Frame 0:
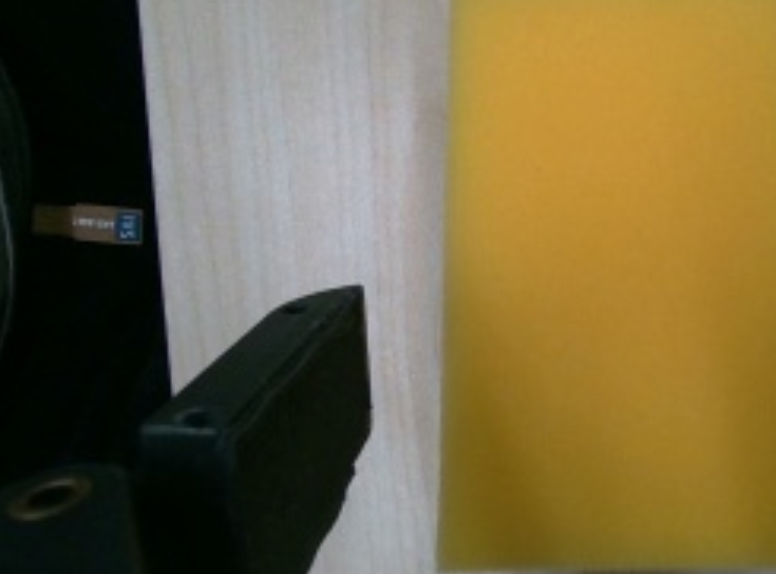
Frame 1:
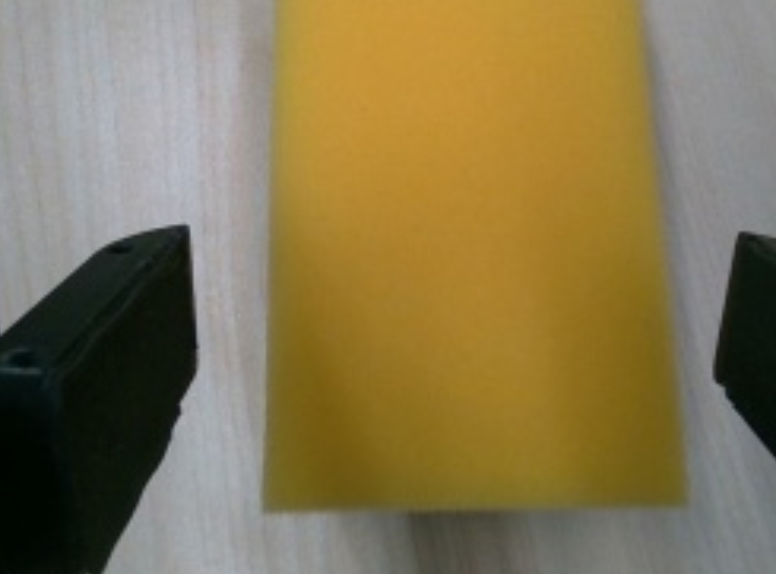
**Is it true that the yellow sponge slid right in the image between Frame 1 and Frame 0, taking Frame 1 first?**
Yes

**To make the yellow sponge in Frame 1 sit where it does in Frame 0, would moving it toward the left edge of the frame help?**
No

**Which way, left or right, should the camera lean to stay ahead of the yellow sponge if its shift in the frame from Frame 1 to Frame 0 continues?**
Right

